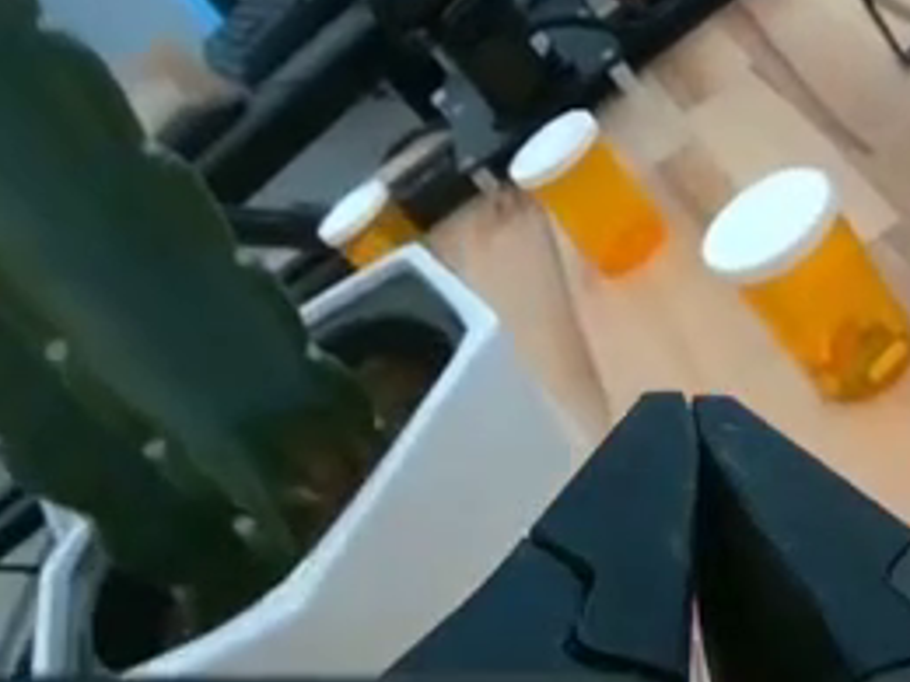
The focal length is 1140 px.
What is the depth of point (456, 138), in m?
0.73
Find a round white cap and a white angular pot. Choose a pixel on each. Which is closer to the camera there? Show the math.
Round white cap: pixel (565, 141), depth ≈ 50.7 cm
White angular pot: pixel (463, 484), depth ≈ 23.3 cm
Compare the depths: 23.3 < 50.7
Closer to the camera: white angular pot
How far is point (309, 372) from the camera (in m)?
0.25
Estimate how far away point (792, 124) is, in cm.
53.3
